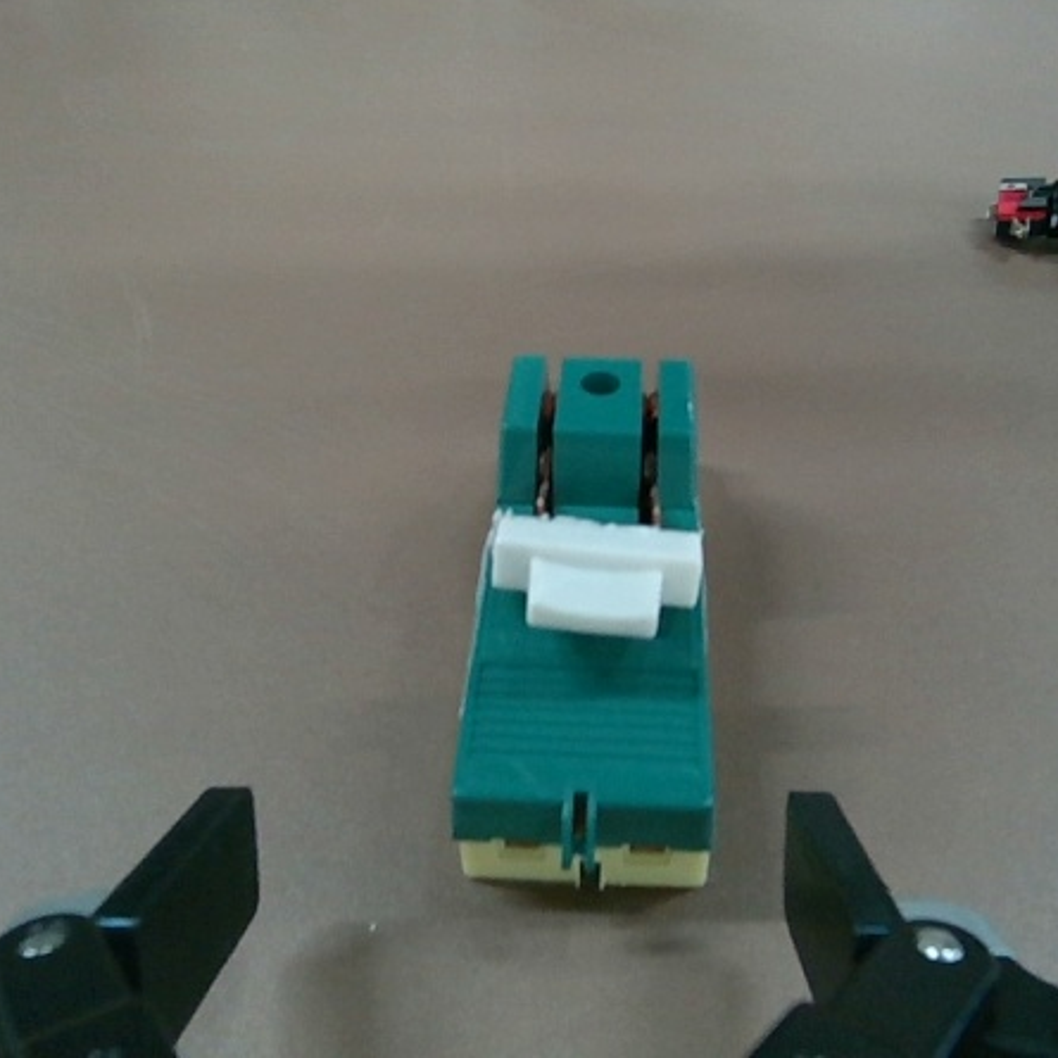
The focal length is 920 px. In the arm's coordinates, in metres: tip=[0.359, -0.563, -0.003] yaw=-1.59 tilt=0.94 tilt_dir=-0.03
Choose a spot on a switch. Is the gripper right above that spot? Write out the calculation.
Switch: pixel (588, 655)
Where the gripper would land: (520, 846)
Offset right in the picture ≈ 0.013 m
Offset up in the picture ≈ 0.022 m
Picture right, in the arm's axes = (cos(yaw), sin(yaw)) = (cos(-1.59), sin(-1.59)) = (-0.019, -1.000)
Picture up, in the arm's axes = (-sin(yaw), cos(yaw)) = (1.000, -0.019)
Move = offset right * picture right + offset up * picture up = 0.013 * (-0.019, -1.000) + 0.022 * (1.000, -0.019) = (0.022, -0.013) m
Target = tip + move = (0.359, -0.563) + (0.022, -0.013) = (0.381, -0.576) m
Distance to move = sqrt(0.022^2 + (-0.013)^2) = 0.026 m
Lined up (within 0.02 m)? 0.026 >= 0.02, so no
